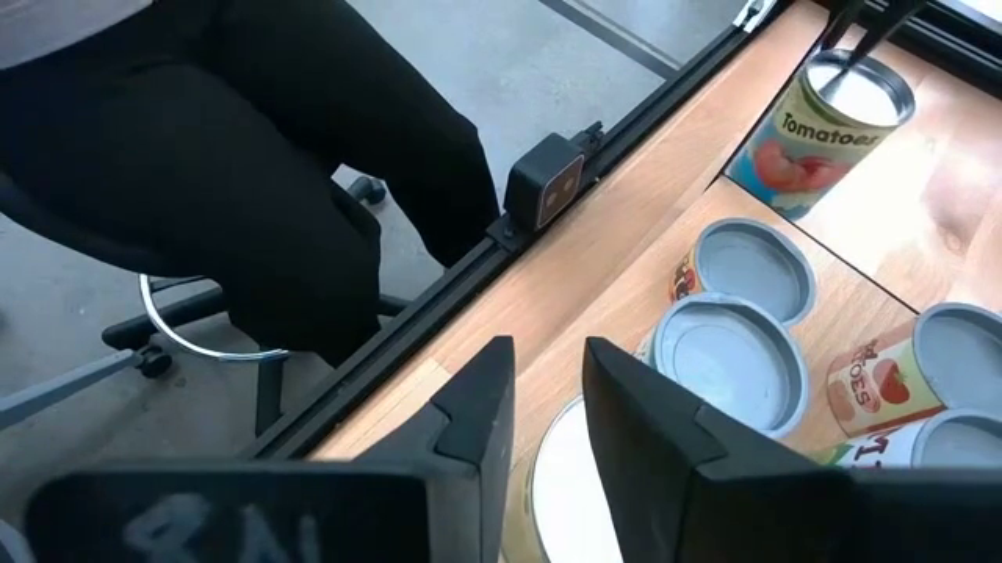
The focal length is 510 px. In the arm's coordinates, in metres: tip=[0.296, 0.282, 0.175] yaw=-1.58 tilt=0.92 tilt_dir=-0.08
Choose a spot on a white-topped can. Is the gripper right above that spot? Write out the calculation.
White-topped can: pixel (562, 493)
Going straight down, the gripper lands at: (488, 498)
Offset right in the picture ≈ 0.010 m
Offset up in the picture ≈ -0.019 m
Picture right, in the arm's axes = (cos(yaw), sin(yaw)) = (cos(-1.58), sin(-1.58)) = (-0.009, -1.000)
Picture up, in the arm's axes = (-sin(yaw), cos(yaw)) = (1.000, -0.009)
Move = offset right × picture right + offset up × picture up = 0.010 × (-0.009, -1.000) + (-0.019) × (1.000, -0.009) = (-0.019, -0.010) m
Goal = tip + move = (0.296, 0.282) + (-0.019, -0.010) = (0.277, 0.272) m
Length of the move = √((-0.019)² + (-0.010)²) = 0.021 m
Lined up (within 0.02 m)? 0.021 ≥ 0.02, so no
